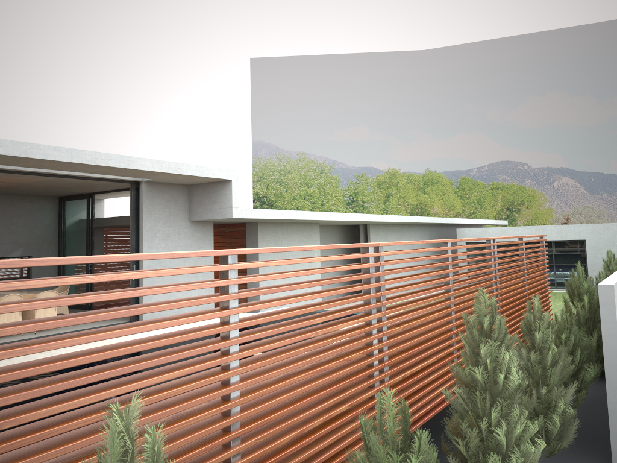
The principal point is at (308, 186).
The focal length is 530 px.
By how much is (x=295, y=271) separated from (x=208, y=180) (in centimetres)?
949

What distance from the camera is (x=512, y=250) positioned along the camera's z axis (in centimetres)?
2426

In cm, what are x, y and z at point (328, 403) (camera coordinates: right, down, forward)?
(14, 154, 380)

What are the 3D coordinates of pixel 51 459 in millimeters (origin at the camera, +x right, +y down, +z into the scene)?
(-1032, 1093, 2139)

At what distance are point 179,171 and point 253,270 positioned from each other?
531 centimetres

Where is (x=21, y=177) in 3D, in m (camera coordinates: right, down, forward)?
(-6.07, -0.20, 11.27)

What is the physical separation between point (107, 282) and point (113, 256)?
1627 cm

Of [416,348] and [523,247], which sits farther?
[523,247]

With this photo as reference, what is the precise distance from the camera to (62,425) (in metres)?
2.19

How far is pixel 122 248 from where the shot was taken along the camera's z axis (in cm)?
1801

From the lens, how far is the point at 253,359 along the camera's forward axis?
3322mm

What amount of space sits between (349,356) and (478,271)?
11.0ft

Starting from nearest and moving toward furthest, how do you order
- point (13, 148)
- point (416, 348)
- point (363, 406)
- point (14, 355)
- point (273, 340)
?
point (14, 355) → point (273, 340) → point (363, 406) → point (416, 348) → point (13, 148)

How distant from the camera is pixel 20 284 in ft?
6.87

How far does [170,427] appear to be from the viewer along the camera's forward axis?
2635mm

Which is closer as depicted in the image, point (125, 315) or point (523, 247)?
point (125, 315)

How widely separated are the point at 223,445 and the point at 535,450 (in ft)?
9.38

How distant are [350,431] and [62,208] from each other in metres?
13.9

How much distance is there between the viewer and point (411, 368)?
507 cm

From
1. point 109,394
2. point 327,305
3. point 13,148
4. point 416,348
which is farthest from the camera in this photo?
point 13,148

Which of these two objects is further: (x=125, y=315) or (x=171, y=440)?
(x=171, y=440)

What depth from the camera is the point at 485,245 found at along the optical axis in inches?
283

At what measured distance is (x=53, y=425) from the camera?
2196 mm
